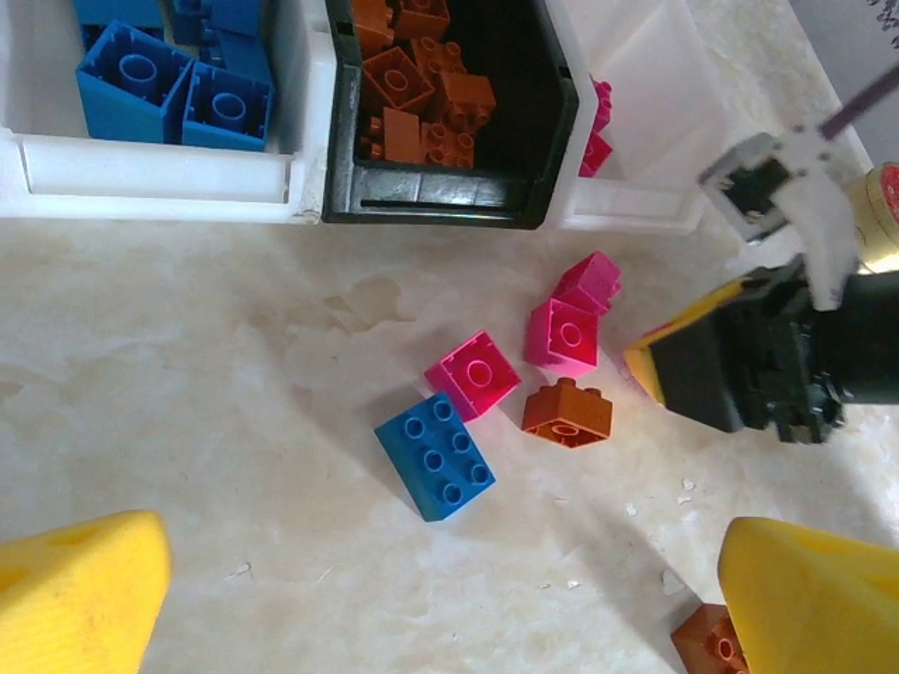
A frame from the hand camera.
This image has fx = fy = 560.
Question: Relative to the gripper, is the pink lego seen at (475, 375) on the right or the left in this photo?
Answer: Right

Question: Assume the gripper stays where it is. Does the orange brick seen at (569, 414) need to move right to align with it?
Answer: Nope

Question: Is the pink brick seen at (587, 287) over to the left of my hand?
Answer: Nope

